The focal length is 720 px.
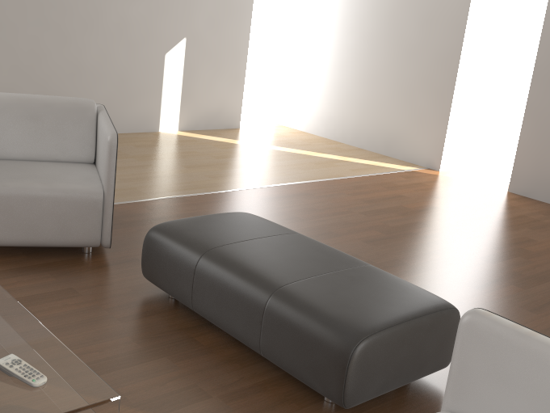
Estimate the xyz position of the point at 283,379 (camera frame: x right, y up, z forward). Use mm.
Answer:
(29, -653, 2734)

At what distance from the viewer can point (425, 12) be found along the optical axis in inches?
266

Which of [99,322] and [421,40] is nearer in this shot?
[99,322]

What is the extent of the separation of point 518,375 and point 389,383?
0.86m

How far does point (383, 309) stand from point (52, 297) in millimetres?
1476

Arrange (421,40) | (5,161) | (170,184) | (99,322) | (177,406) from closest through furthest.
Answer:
1. (177,406)
2. (99,322)
3. (5,161)
4. (170,184)
5. (421,40)

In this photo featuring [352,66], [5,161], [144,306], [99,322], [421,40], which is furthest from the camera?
[352,66]

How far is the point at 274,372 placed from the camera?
2.77 m

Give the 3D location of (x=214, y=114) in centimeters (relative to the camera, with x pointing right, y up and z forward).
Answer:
(-64, 97, 748)

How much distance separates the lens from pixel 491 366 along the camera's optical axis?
6.07ft

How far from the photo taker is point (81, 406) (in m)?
1.86

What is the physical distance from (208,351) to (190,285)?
1.00ft

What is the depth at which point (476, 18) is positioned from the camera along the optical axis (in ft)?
21.4

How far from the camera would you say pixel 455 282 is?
3.99 meters

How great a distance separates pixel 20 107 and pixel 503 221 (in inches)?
136

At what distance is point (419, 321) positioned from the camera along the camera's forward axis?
2.64 m

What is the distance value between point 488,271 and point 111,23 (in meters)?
4.00

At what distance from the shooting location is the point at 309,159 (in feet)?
21.8

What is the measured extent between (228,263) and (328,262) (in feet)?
1.39

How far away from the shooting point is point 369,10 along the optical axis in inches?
284

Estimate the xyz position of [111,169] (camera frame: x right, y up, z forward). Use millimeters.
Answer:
(-814, 184, 3513)

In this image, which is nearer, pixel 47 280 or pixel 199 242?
pixel 199 242

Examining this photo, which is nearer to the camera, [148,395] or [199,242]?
[148,395]
